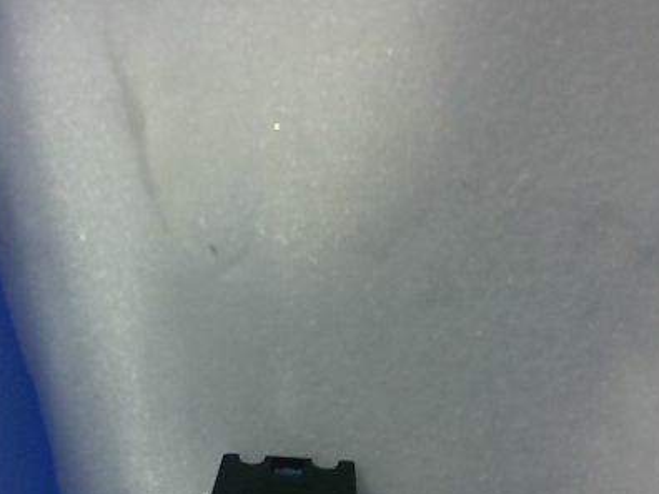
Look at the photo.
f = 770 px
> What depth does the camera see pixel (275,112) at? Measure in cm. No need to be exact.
15
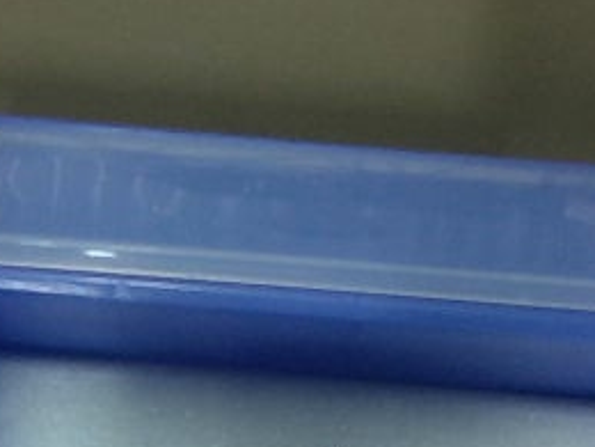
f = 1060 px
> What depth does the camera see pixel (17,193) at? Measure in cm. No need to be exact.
19
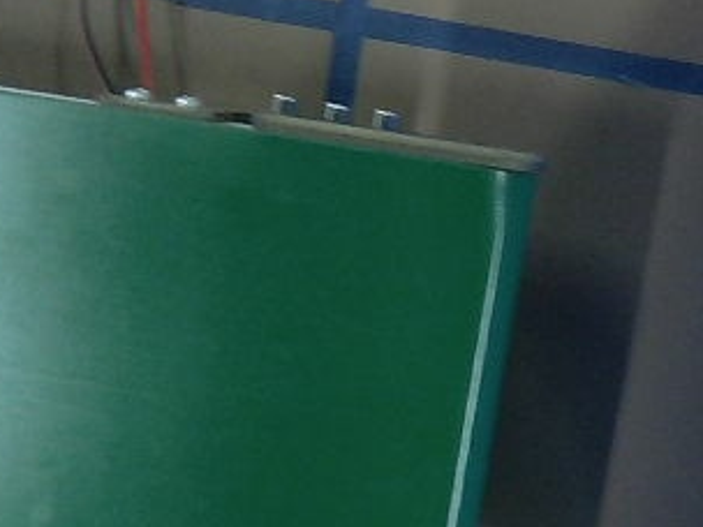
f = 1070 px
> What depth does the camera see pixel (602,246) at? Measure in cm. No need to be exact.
36
